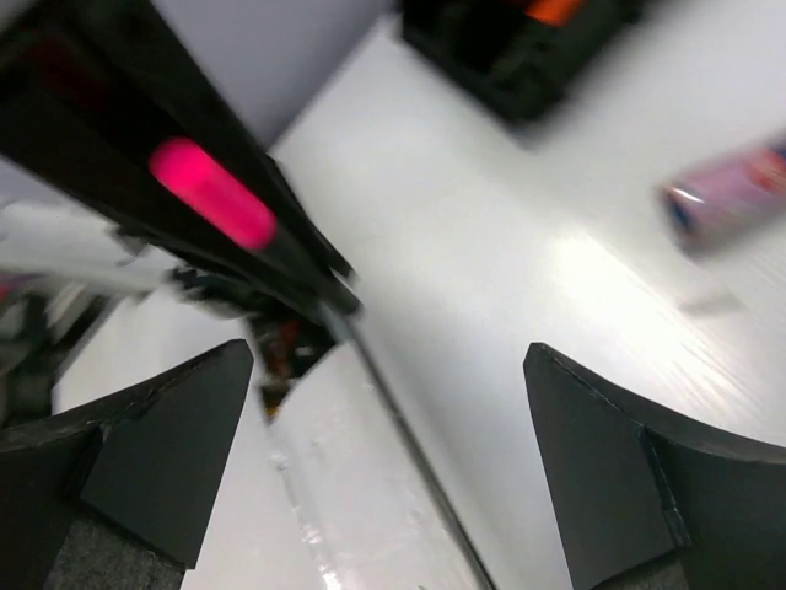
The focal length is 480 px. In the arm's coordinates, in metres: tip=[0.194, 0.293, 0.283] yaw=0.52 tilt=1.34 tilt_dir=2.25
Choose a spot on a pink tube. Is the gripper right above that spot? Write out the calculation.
Pink tube: at (181, 165)
Where the gripper would land: (604, 440)
Error right in the image: about -0.035 m
Error up in the image: about 0.050 m
Image right, in the arm's axes = (cos(yaw), sin(yaw)) = (cos(0.52), sin(0.52)) = (0.868, 0.497)
Image up, in the arm's axes = (-sin(yaw), cos(yaw)) = (-0.497, 0.868)
Move = error right * image right + error up * image up = -0.035 * (0.868, 0.497) + 0.050 * (-0.497, 0.868) = (-0.055, 0.026) m
New position = tip + move = (0.194, 0.293) + (-0.055, 0.026) = (0.139, 0.319) m
Distance to move = sqrt((-0.055)^2 + 0.026^2) = 0.061 m
Lined up (within 0.02 m)? 0.061 >= 0.02, so no
